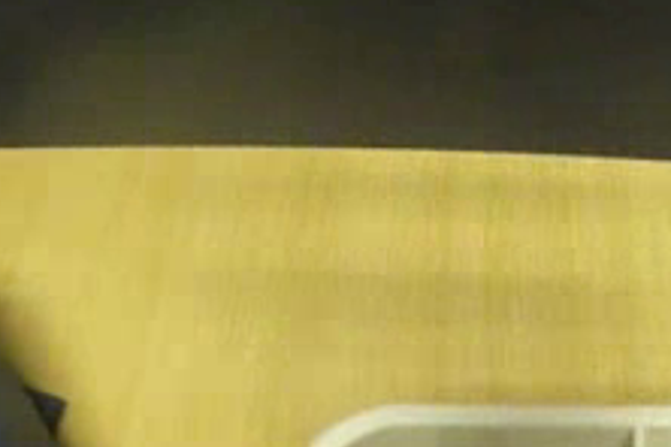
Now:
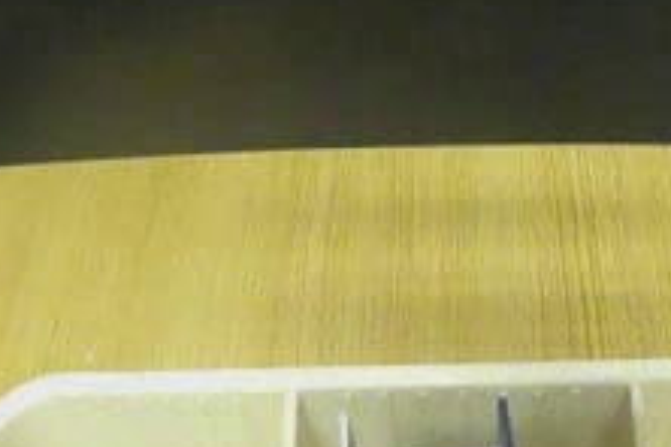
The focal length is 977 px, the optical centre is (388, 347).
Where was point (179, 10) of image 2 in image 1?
[387, 9]
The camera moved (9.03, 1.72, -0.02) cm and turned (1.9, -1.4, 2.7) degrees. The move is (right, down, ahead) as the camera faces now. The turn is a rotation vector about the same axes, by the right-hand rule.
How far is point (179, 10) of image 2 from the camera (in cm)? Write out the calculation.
Match in image 1: (387, 9)
Lens distortion: too large to triangulate
Depth ~ 38.8 cm
